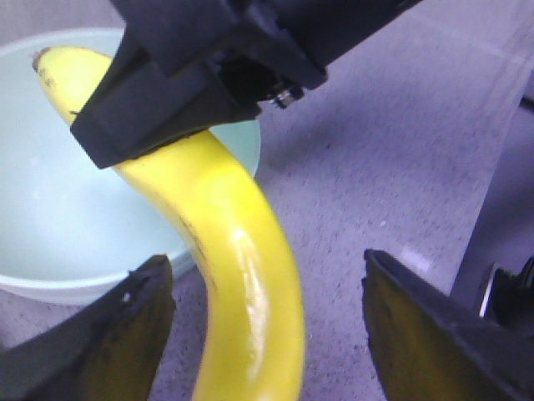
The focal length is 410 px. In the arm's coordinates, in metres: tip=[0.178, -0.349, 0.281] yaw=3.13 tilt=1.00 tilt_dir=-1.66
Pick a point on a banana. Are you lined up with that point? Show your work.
Banana: pixel (243, 251)
Spot straight below the gripper: (252, 332)
Gap right in the image ~ -0.005 m
Gap up in the image ~ 0.026 m
Image right, in the arm's axes = (cos(yaw), sin(yaw)) = (cos(3.13), sin(3.13)) = (-1.000, 0.012)
Image up, in the arm's axes = (-sin(yaw), cos(yaw)) = (-0.012, -1.000)
Move = gap right * image right + gap up * image up = -0.005 * (-1.000, 0.012) + 0.026 * (-0.012, -1.000) = (0.005, -0.026) m
New position = tip + move = (0.178, -0.349) + (0.005, -0.026) = (0.183, -0.375) m
Length of the move = sqrt(0.005**2 + (-0.026)**2) = 0.026 m
Lined up (within 0.02 m)? 0.026 >= 0.02, so no
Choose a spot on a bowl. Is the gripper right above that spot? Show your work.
Bowl: pixel (50, 201)
Spot straight below the gripper: (252, 332)
Gap right in the image ~ -0.132 m
Gap up in the image ~ 0.120 m
Image right, in the arm's axes = (cos(yaw), sin(yaw)) = (cos(3.13), sin(3.13)) = (-1.000, 0.012)
Image up, in the arm's axes = (-sin(yaw), cos(yaw)) = (-0.012, -1.000)
Move = gap right * image right + gap up * image up = -0.132 * (-1.000, 0.012) + 0.120 * (-0.012, -1.000) = (0.131, -0.122) m
New position = tip + move = (0.178, -0.349) + (0.131, -0.122) = (0.309, -0.471) m
Length of the move = sqrt(0.131**2 + (-0.122)**2) = 0.179 m
Lined up (within 0.02 m)? 0.179 >= 0.02, so no
